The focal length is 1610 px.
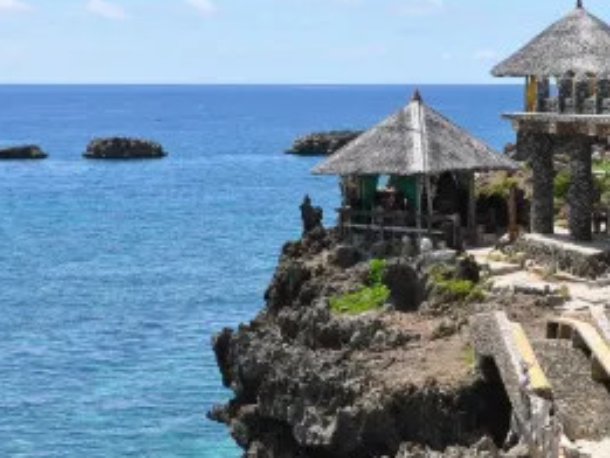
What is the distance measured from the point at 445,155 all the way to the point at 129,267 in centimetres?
3649

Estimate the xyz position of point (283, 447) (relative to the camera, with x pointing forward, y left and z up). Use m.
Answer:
(36.78, 0.46, -4.95)

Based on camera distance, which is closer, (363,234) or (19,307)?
(363,234)

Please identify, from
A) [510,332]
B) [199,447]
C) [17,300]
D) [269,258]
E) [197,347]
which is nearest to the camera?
[510,332]

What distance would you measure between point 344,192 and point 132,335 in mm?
15412

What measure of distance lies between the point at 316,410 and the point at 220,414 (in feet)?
35.6

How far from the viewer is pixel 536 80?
42575mm

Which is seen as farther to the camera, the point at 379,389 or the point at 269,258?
the point at 269,258

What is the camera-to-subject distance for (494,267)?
128 ft

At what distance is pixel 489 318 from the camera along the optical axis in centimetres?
3094

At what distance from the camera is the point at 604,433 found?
81.3ft

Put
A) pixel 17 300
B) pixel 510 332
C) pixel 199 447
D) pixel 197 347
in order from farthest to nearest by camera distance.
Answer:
pixel 17 300 → pixel 197 347 → pixel 199 447 → pixel 510 332

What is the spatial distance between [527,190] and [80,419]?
15.0 meters

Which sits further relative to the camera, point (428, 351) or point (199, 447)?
point (199, 447)

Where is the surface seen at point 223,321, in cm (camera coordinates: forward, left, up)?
(6071, 303, -345)

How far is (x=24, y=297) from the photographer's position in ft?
220

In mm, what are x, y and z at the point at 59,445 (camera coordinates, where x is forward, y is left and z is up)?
(41831, 6221, -5502)

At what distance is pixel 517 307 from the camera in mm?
33856

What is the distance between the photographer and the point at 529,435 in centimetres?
2011

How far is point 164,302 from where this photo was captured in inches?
2569

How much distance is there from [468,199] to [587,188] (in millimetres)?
4324

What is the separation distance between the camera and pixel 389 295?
37114 millimetres

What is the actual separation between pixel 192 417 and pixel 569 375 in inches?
757
